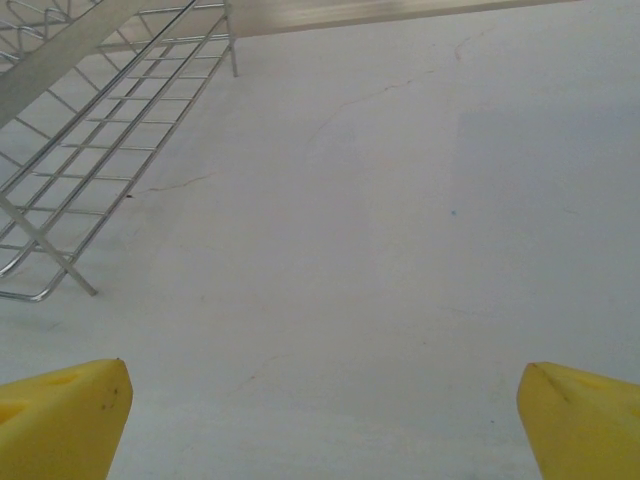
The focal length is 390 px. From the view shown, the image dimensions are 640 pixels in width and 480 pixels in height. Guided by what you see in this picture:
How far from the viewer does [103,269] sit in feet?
0.760

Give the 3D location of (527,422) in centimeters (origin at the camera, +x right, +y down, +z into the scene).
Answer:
(4.9, 4.3, 9.1)

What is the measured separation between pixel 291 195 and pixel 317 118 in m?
0.080

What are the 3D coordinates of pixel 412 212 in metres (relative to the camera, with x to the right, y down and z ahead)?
(0.052, -0.015, 0.216)

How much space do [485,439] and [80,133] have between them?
1.232ft

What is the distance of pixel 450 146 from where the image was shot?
244 mm

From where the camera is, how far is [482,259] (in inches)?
7.45

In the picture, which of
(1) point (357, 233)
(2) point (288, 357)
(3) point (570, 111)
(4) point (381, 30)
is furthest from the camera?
(4) point (381, 30)

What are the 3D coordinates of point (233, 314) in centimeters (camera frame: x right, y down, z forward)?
(-4.2, 3.7, 19.5)

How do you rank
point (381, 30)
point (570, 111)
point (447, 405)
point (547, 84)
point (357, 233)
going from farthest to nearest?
point (381, 30) > point (547, 84) > point (570, 111) > point (357, 233) > point (447, 405)

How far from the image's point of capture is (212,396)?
17.1cm

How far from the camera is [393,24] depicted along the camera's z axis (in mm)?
367

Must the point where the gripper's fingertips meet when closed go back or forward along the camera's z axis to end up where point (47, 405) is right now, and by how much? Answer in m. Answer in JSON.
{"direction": "back", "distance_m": 0.025}

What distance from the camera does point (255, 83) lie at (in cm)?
34.1

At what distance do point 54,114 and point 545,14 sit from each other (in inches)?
17.87

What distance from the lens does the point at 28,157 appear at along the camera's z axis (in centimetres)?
33.2

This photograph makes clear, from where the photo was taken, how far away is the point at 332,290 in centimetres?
19.4

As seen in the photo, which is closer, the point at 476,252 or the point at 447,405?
the point at 447,405

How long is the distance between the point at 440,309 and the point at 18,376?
0.210 metres

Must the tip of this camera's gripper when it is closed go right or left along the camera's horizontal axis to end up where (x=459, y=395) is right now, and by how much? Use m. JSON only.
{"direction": "right", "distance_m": 0.054}

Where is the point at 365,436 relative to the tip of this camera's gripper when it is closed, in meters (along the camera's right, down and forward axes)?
(0.017, 0.042, 0.056)

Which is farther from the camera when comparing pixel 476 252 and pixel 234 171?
pixel 234 171

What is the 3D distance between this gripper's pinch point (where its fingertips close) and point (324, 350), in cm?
8.2

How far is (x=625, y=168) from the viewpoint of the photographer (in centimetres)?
20.8

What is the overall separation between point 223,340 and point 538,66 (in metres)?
0.284

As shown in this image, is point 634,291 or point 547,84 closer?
point 634,291

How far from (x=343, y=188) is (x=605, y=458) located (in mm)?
187
